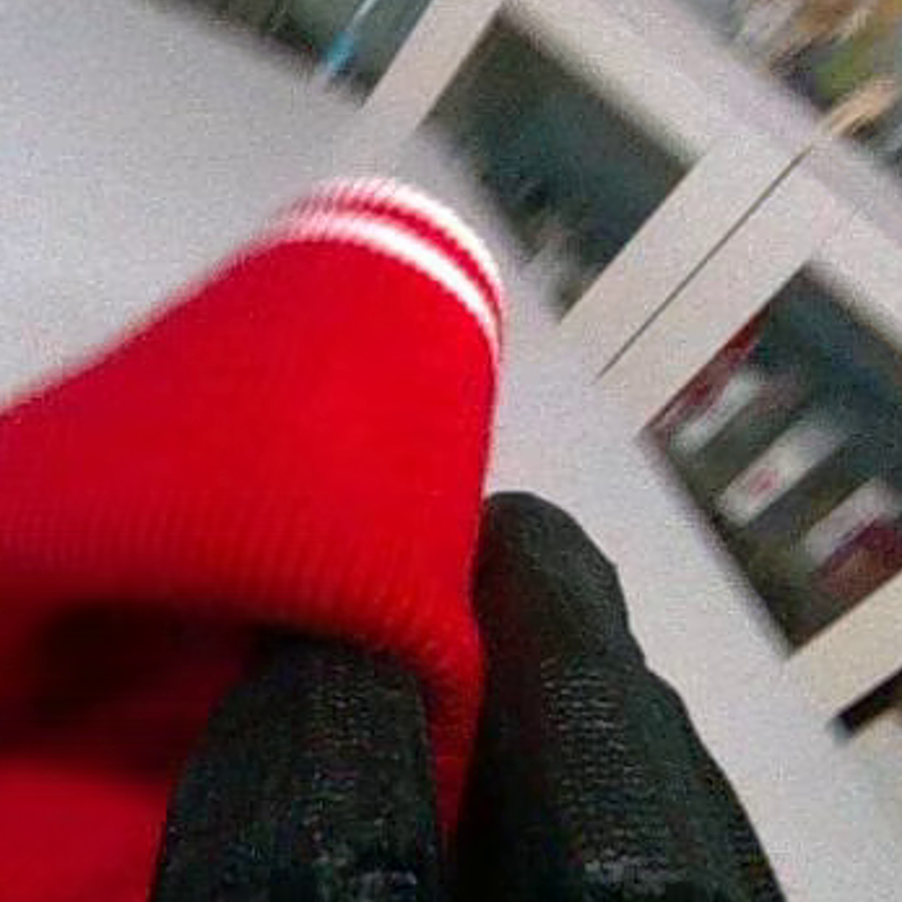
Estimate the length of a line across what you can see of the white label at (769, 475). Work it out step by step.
Actual span ≈ 12.9 cm
Edges: (723, 516), (831, 422)
Apparent span = √((831 - 723)² + (516 - 422)²) = 143 px
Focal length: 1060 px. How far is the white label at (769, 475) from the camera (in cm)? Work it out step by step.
Distance from the camera = focal length · actual span / apparent span = 1060 · 12.9 / 143 = 95.6 cm
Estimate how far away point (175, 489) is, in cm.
7.4
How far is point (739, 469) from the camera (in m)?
0.988
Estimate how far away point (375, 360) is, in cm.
8.5
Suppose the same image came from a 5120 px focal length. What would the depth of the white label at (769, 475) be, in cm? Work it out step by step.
Distance from the camera = focal length · actual span / apparent span = 5120 · 12.9 / 143 = 461.9 cm
